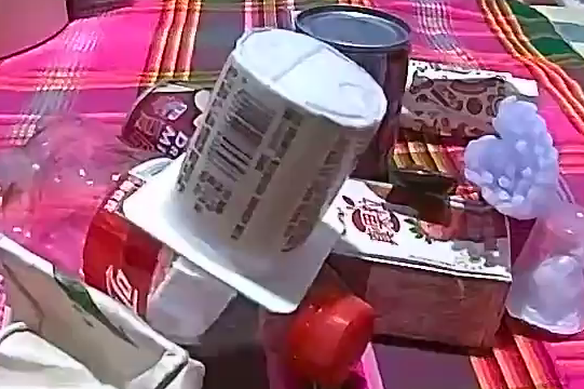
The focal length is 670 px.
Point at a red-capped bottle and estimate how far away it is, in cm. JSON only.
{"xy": [329, 330], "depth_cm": 19.7}
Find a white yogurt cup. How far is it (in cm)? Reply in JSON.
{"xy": [281, 162], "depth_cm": 17.5}
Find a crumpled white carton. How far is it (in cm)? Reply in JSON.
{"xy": [76, 373], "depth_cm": 19.8}
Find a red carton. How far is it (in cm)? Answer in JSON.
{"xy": [426, 259], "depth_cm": 23.2}
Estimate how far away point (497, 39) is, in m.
0.496
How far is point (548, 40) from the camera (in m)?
0.505
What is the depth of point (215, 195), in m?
0.186
